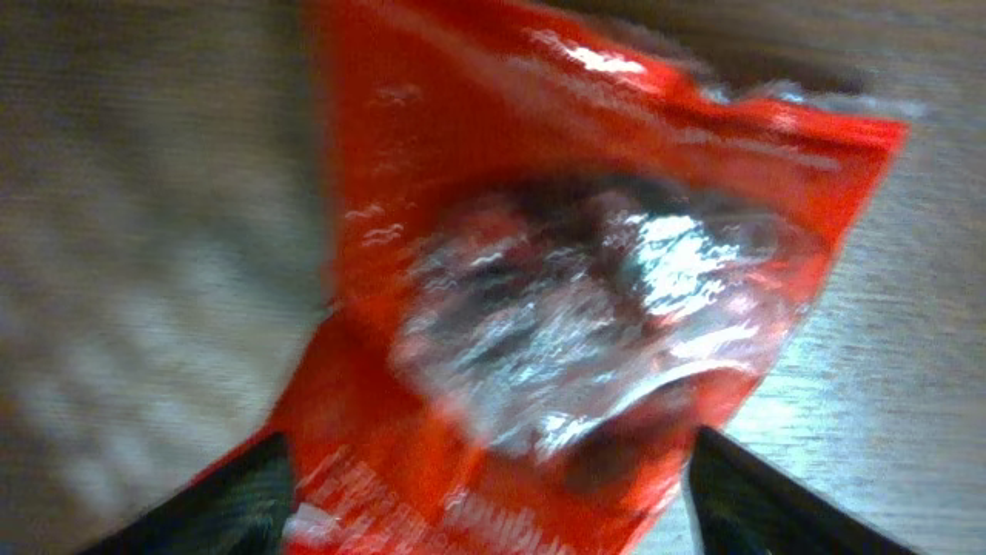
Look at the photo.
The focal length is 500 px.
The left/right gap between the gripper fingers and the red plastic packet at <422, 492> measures 1.4 cm left.
